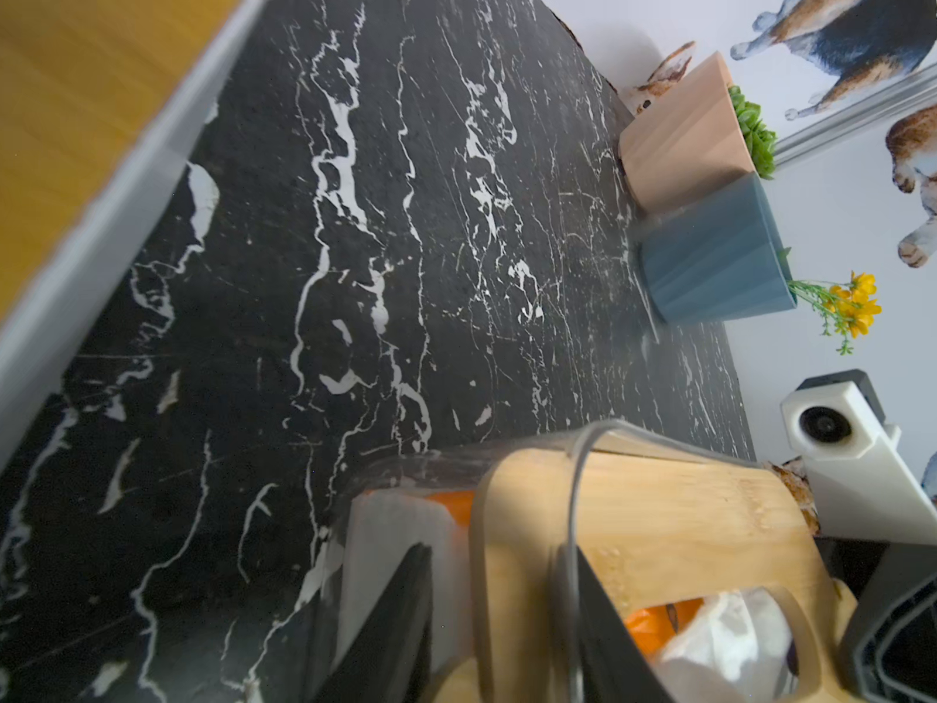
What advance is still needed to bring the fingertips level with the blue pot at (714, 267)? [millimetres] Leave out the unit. 309
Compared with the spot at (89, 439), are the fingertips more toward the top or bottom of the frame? bottom
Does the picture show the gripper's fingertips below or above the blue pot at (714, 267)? below
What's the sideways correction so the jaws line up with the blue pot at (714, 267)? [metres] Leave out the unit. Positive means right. 0.211
